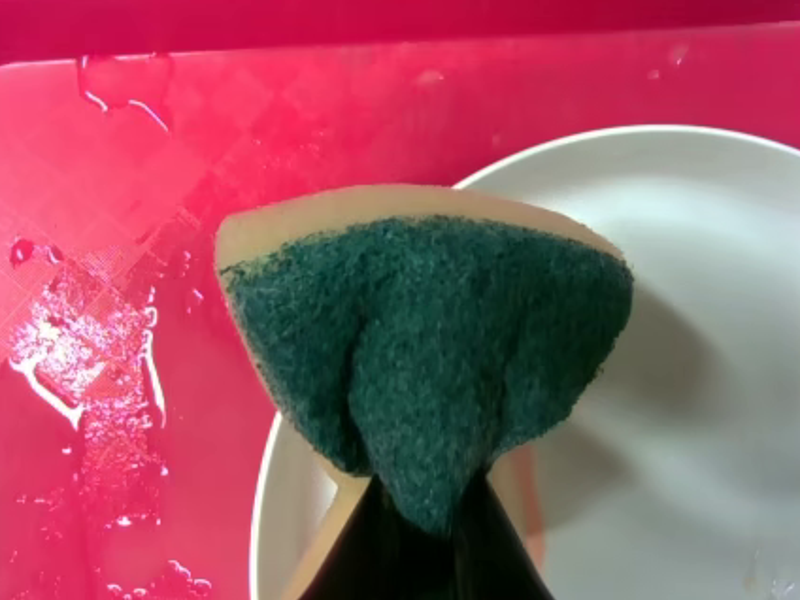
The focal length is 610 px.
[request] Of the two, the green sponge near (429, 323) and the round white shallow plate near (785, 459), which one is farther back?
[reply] The round white shallow plate is the farther one.
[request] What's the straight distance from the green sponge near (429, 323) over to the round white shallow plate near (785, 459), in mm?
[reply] 123 mm or so.
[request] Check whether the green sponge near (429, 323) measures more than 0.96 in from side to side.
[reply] yes
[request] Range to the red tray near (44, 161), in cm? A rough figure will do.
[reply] Estimated at 15 cm.
